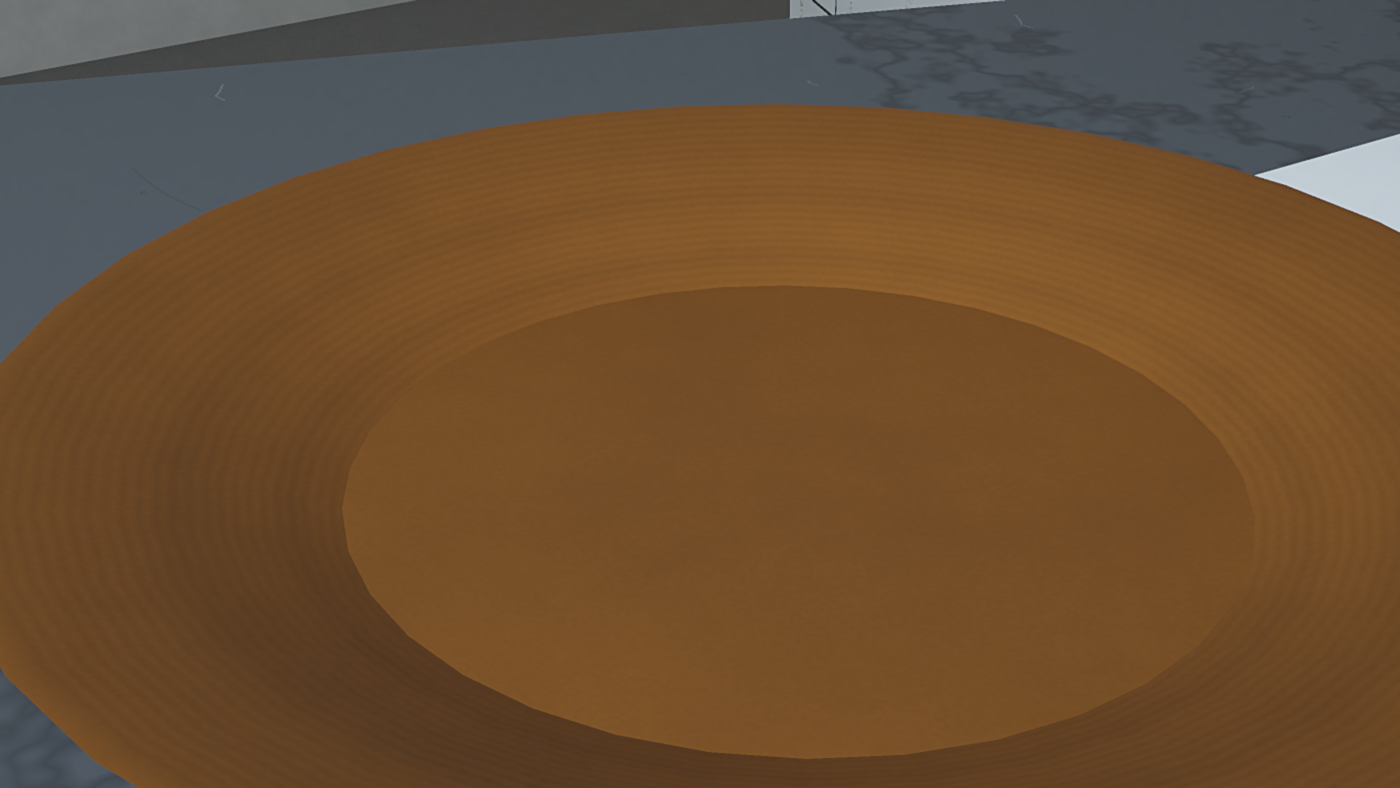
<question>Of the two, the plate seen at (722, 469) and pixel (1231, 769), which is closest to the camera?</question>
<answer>Pixel (1231, 769).</answer>
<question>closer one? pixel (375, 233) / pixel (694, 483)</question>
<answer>Pixel (694, 483).</answer>
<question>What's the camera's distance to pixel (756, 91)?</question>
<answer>397 mm.</answer>
